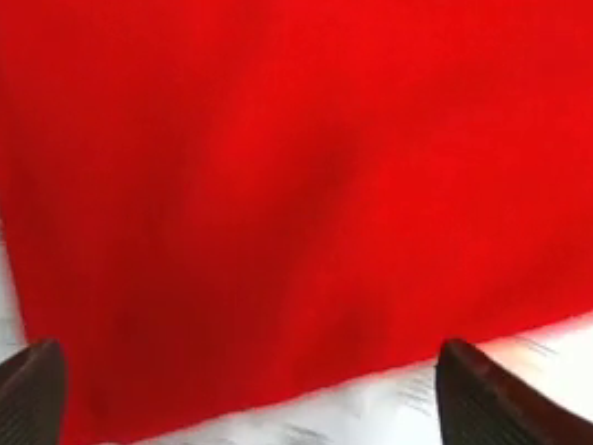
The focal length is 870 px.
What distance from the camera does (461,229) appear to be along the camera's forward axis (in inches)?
8.01

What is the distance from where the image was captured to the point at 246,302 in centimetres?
20.0

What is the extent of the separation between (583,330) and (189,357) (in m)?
0.10

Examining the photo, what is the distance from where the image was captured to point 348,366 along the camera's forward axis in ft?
0.67

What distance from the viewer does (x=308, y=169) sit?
7.81 inches

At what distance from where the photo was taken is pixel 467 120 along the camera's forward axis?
20.1cm

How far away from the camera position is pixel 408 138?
200mm

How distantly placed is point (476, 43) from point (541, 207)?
4.1cm

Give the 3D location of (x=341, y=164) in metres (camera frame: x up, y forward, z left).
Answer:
(0.013, 0.199, -0.010)

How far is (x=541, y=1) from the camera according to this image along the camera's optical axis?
20.0 centimetres

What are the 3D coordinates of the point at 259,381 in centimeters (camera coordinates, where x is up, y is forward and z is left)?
(-3.7, 20.2, 0.9)

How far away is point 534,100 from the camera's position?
202mm

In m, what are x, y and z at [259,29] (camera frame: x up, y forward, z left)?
(0.043, 0.194, 0.008)

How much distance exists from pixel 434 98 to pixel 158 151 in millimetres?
64

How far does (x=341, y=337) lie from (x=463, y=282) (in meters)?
0.03

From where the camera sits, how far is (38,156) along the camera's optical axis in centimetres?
19.4

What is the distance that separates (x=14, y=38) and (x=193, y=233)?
5.9 centimetres

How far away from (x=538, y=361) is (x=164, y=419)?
0.09 meters
